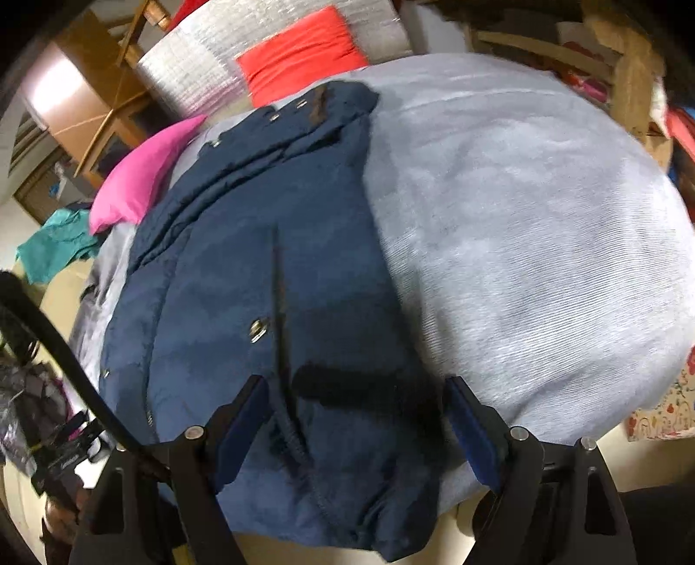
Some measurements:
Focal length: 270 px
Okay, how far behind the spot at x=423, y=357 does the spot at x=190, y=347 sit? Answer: Roughly 5.7 centimeters farther from the camera.
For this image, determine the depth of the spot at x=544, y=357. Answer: About 9.1 centimeters from the camera.
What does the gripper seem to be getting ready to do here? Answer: It seems to be handling or folding a dark blue garment laid out on a bed.
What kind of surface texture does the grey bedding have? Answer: The grey bedding has a finely ribbed, woven-looking texture.
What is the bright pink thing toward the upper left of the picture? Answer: It looks like a pink pillow or cushion.
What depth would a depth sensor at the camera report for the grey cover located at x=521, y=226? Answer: 11.7 centimeters, roughly.
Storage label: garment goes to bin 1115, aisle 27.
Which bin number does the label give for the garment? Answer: The label says the garment goes to bin 1115.
